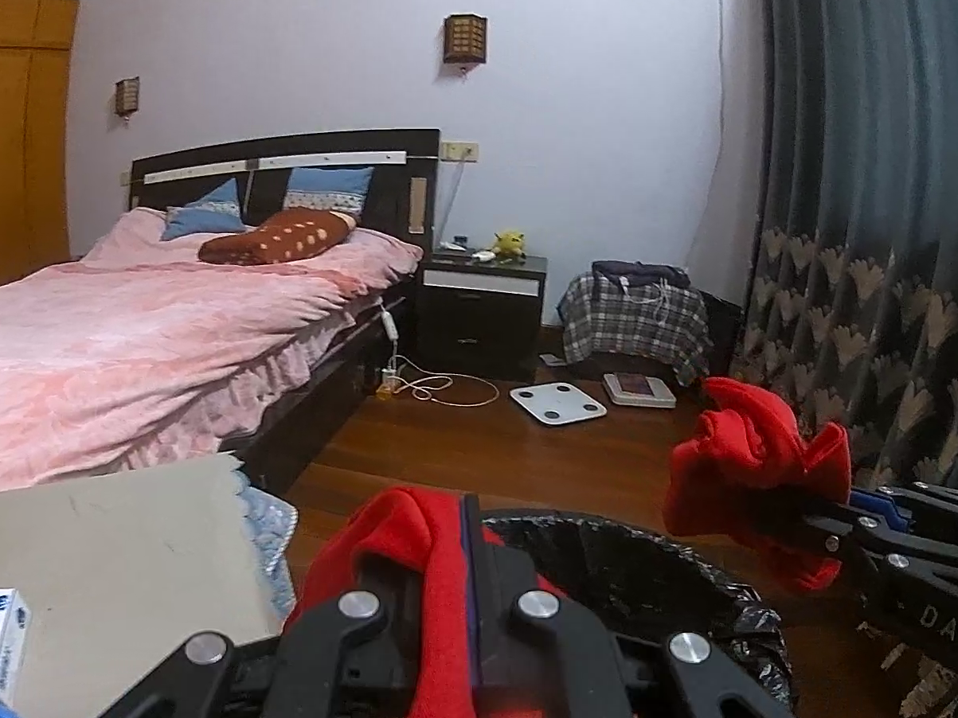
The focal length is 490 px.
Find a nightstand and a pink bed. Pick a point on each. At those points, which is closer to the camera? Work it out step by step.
Nightstand: pixel (482, 309), depth ≈ 189.7 cm
Pink bed: pixel (124, 341), depth ≈ 80.1 cm
Compare the depths: 80.1 < 189.7
Closer to the camera: pink bed
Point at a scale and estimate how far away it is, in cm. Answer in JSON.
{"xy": [558, 404], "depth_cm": 179.5}
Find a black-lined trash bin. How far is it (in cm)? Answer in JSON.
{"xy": [666, 587], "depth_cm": 36.5}
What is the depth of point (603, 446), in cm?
155.0
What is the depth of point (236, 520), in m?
0.42
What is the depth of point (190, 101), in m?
2.17
